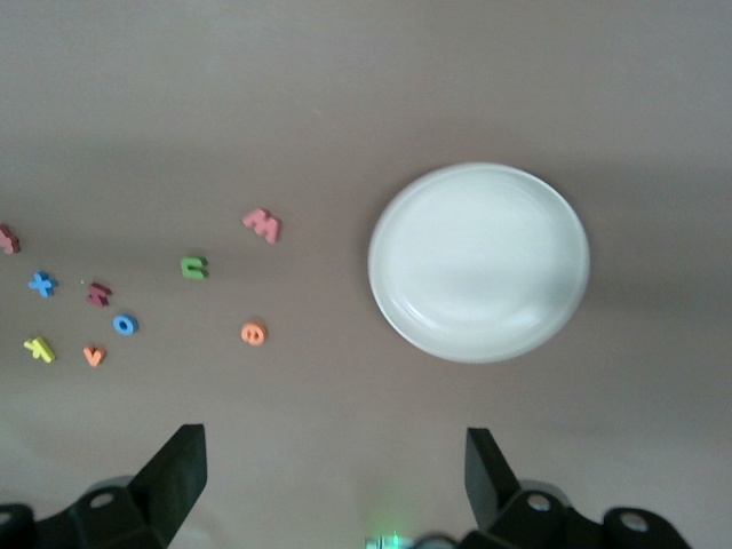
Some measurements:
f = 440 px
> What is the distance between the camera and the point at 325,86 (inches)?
about 15.3 inches
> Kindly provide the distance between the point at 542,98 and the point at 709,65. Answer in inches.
about 4.9 inches
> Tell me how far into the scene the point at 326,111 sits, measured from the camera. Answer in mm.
about 396 millimetres
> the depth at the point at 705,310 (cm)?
about 42.2 centimetres
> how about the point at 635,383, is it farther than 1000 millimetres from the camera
no
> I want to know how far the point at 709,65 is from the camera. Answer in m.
about 0.343 metres
